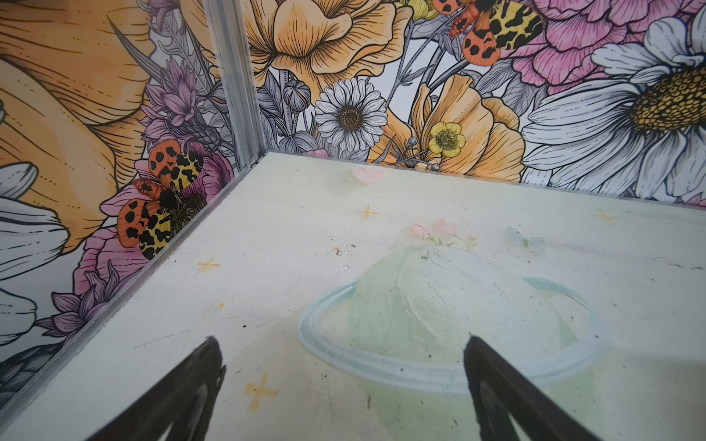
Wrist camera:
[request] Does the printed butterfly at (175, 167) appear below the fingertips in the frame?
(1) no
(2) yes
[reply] (1) no
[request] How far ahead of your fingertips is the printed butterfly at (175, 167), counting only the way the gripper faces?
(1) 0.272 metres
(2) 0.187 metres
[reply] (1) 0.272 metres
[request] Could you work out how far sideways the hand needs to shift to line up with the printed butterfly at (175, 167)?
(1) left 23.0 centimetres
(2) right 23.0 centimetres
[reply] (1) left 23.0 centimetres
